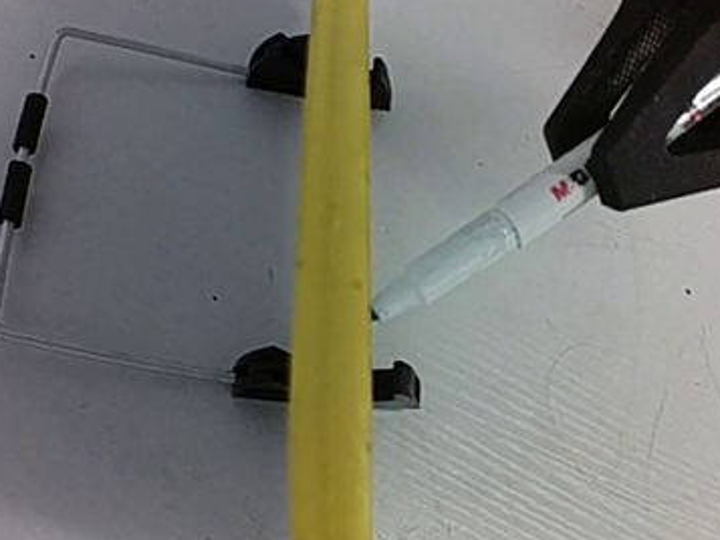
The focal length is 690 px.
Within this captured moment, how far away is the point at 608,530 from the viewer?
0.949 feet

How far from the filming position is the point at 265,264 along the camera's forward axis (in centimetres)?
29.3

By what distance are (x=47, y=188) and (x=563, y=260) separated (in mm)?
254

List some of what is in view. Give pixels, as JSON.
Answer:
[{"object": "wire stand", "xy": [15, 192]}]

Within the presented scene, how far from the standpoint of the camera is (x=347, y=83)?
6.3 cm

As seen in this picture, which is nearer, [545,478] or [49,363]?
[49,363]

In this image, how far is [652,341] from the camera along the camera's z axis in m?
0.346

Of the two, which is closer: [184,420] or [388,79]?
[184,420]

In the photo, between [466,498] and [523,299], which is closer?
[466,498]

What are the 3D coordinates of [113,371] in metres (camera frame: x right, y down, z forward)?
(-0.094, 0.040, 0.251)

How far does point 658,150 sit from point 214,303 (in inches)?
7.74

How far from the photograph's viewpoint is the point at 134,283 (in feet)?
0.883

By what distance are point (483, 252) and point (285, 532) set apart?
16.6 cm

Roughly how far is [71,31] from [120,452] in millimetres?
208

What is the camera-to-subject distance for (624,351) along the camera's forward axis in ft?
1.102

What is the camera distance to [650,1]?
0.434 ft

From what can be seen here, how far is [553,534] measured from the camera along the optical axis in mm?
280

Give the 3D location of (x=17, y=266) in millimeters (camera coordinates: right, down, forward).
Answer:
(-139, 0, 255)
